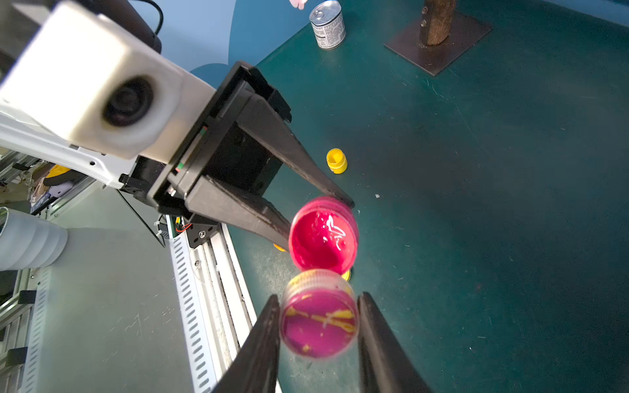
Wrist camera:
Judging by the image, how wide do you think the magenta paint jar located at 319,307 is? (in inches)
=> Roughly 1.1 in.
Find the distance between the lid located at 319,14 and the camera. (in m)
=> Roughly 0.521 m.
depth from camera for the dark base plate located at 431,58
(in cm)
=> Roughly 43.5 cm.
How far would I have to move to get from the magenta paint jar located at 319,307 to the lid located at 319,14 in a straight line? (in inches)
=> Roughly 23.8 in.
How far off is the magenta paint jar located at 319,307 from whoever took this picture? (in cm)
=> Roughly 8.2 cm.
